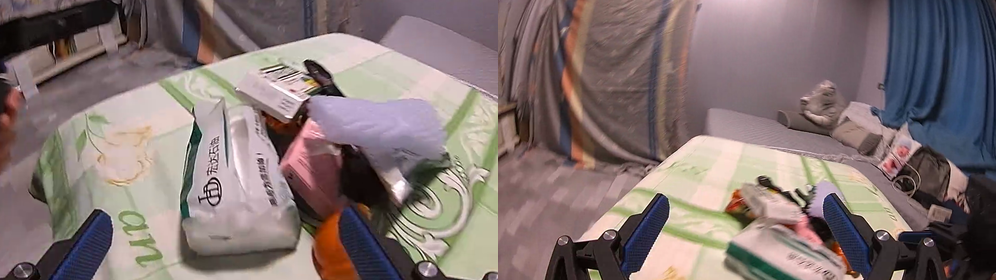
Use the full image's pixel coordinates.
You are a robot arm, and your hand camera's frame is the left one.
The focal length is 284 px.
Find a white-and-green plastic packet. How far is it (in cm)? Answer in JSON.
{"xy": [239, 182], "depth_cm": 21.4}
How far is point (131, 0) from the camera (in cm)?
216.8
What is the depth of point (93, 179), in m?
0.309
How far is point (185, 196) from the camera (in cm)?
22.0
